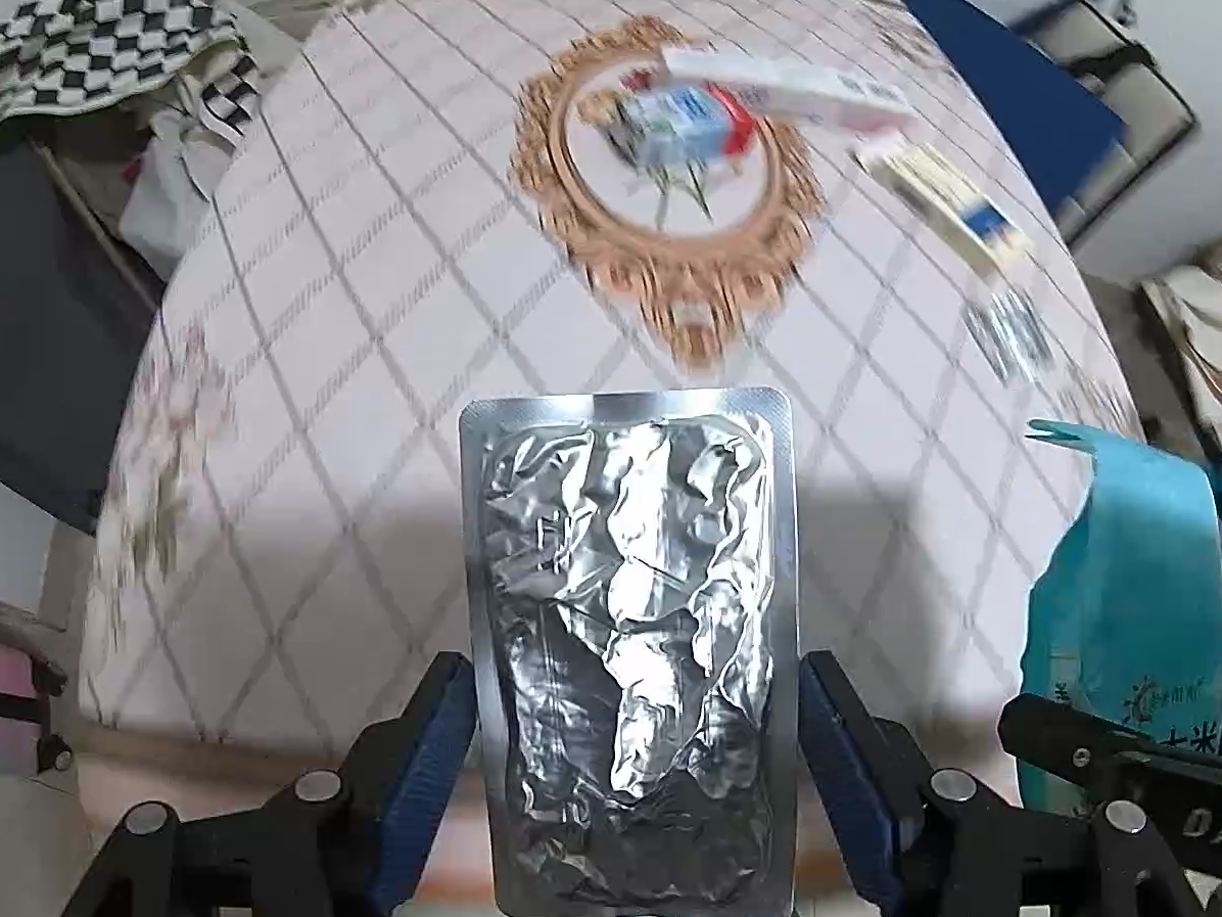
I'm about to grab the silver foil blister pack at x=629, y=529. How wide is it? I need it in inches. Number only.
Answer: 2.5
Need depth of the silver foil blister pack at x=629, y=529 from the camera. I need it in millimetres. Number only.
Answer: 119
